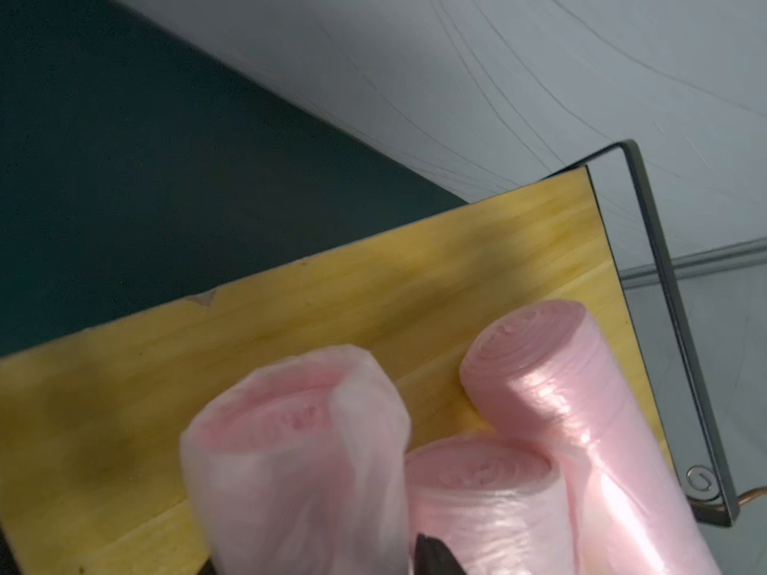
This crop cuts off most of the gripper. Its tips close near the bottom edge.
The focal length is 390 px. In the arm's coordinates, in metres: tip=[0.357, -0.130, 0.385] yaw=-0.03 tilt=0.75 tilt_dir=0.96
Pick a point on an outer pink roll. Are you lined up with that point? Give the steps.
Outer pink roll: at (544, 382)
Where the gripper would land if lowered vertically: (177, 433)
Error right in the picture ≈ 0.073 m
Error up in the picture ≈ 0.041 m
Picture right, in the arm's axes = (cos(yaw), sin(yaw)) = (cos(-0.03), sin(-0.03)) = (1.000, -0.030)
Picture up, in the arm's axes = (-sin(yaw), cos(yaw)) = (0.030, 1.000)
Move = error right * picture right + error up * picture up = 0.073 * (1.000, -0.030) + 0.041 * (0.030, 1.000) = (0.074, 0.039) m
Goal = tip + move = (0.357, -0.130) + (0.074, 0.039) = (0.431, -0.091) m
Length of the move = sqrt(0.074^2 + 0.039^2) = 0.084 m
Lined up (within 0.02 m)? 0.084 >= 0.02, so no
